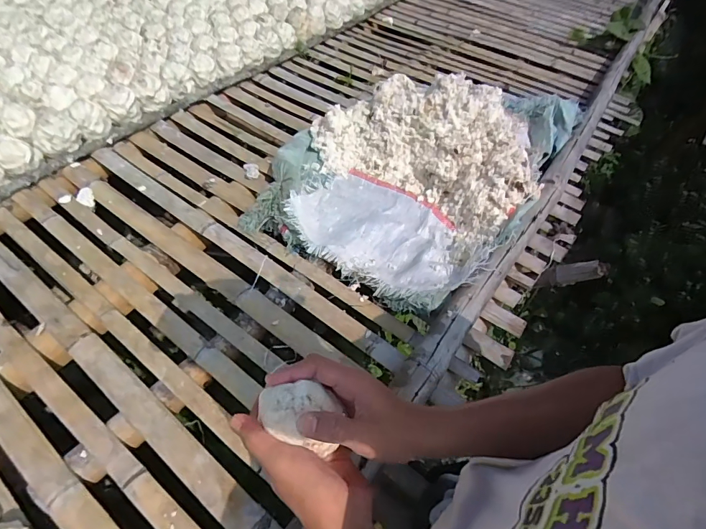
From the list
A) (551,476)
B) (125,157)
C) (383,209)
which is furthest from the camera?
(125,157)

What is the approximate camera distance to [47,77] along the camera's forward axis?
108.5cm

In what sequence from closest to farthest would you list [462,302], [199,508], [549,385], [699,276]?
[549,385]
[199,508]
[462,302]
[699,276]

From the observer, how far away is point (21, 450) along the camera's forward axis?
0.587 meters

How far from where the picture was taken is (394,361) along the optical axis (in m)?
0.664

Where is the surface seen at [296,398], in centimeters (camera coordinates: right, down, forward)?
(-4.8, 11.4, 34.6)

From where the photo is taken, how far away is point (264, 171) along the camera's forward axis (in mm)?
1022

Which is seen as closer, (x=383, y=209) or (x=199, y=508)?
(x=199, y=508)

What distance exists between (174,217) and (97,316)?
25.2 cm

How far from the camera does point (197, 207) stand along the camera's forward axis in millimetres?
929

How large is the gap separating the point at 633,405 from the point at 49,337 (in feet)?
2.751

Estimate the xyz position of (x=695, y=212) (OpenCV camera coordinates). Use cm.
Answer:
(165.1, -24.9, 189.5)

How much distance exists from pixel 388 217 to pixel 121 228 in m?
0.561

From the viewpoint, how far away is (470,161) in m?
0.914

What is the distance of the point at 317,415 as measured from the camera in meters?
0.324

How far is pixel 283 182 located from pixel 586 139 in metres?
0.789

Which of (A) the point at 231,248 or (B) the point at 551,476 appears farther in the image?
(A) the point at 231,248

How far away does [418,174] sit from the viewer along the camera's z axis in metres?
0.974

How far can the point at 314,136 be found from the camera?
3.400 ft

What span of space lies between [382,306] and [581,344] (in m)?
1.157

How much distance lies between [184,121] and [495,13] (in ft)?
4.874

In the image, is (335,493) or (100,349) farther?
(100,349)

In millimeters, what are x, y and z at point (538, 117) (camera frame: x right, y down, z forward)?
(472, -374, 1023)
